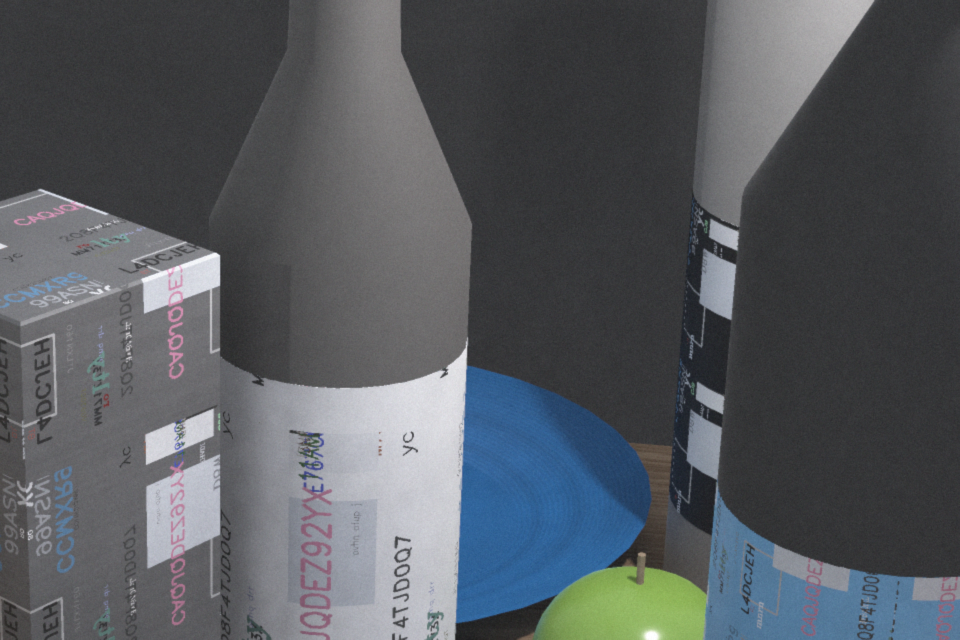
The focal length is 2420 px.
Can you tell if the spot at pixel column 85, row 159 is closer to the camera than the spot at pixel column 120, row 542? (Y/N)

N

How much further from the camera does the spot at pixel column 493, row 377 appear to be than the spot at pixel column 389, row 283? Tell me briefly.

Just about 13.4 inches.

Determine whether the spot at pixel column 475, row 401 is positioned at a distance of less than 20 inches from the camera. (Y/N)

N

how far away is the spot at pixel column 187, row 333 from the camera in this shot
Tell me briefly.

The depth is 25.6 inches.

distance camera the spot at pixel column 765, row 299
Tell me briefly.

It's 22.7 inches away.

